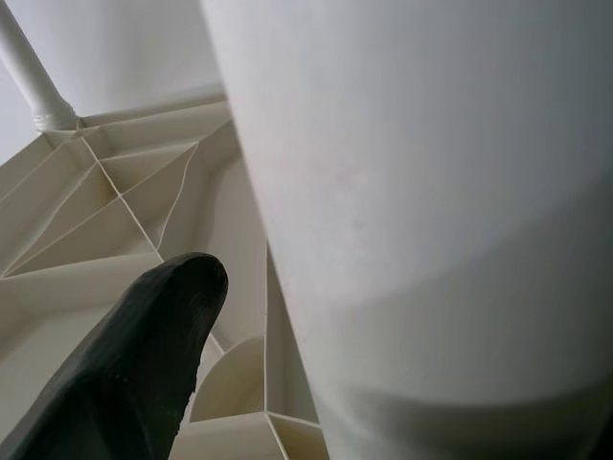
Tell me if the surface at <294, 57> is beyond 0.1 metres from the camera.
No

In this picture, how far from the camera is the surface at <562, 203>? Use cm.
5.7 centimetres

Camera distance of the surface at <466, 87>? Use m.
0.054 metres

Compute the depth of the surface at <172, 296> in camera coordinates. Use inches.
2.9 inches

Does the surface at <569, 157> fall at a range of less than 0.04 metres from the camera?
No

